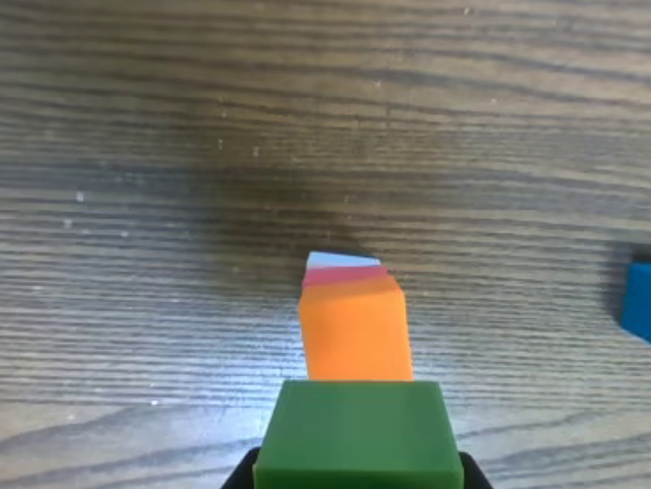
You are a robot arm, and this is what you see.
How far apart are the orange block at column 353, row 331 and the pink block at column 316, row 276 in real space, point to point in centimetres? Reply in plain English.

I get 3.1cm.

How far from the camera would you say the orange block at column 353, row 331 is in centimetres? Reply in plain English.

15.5cm, roughly.

